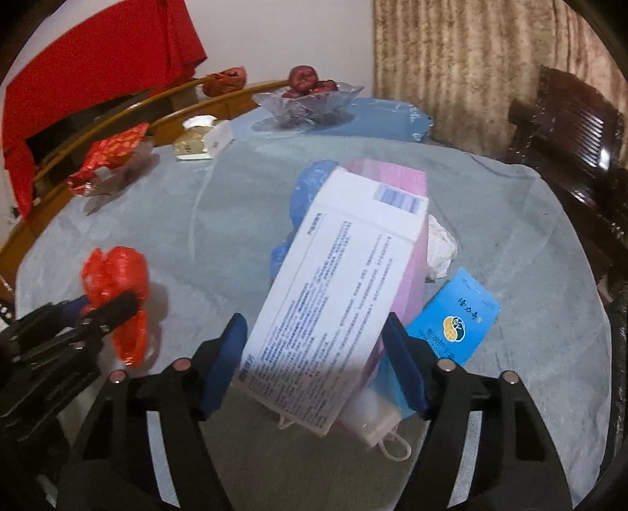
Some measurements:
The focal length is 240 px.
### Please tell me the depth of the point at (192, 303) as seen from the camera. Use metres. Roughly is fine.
Estimated at 0.19m.

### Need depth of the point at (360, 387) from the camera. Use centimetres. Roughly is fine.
It's roughly 10cm from the lens.

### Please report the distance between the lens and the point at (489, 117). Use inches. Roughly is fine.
It's 50in away.

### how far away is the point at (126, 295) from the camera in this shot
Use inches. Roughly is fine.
Around 5in.

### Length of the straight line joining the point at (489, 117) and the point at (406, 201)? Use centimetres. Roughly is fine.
Just about 205cm.

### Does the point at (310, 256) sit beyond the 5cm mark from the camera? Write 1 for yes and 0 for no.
1

